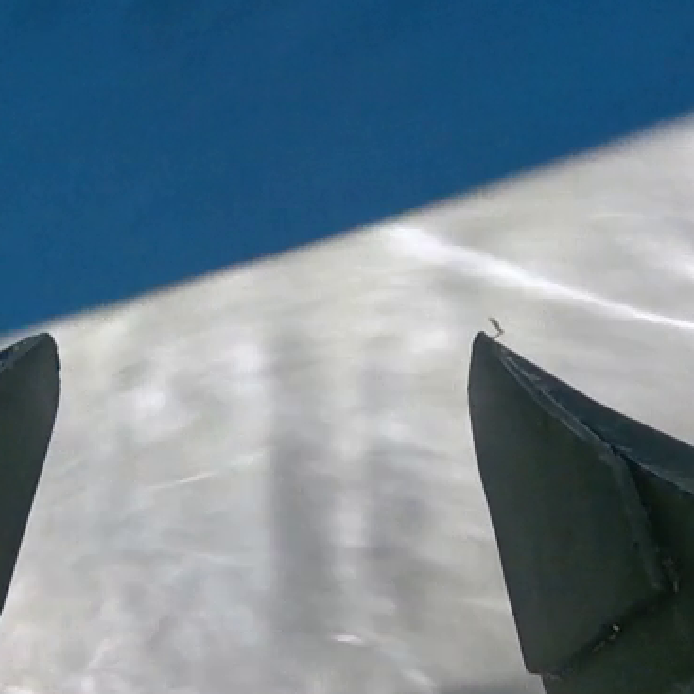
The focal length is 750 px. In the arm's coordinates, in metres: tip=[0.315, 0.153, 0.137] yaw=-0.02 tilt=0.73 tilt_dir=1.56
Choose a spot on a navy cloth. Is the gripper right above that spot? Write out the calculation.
Navy cloth: at (104, 59)
Spot straight below the gripper: (276, 268)
Error right in the image ≈ -0.059 m
Error up in the image ≈ 0.073 m
Image right, in the arm's axes = (cos(yaw), sin(yaw)) = (cos(-0.02), sin(-0.02)) = (1.000, -0.020)
Image up, in the arm's axes = (-sin(yaw), cos(yaw)) = (0.020, 1.000)
Move = error right × image right + error up × image up = -0.059 × (1.000, -0.020) + 0.073 × (0.020, 1.000) = (-0.058, 0.074) m
Target = tip + move = (0.315, 0.153) + (-0.058, 0.074) = (0.257, 0.227) m
Distance to move = √((-0.058)² + 0.074²) = 0.094 m
Lined up (within 0.02 m)? 0.094 ≥ 0.02, so no
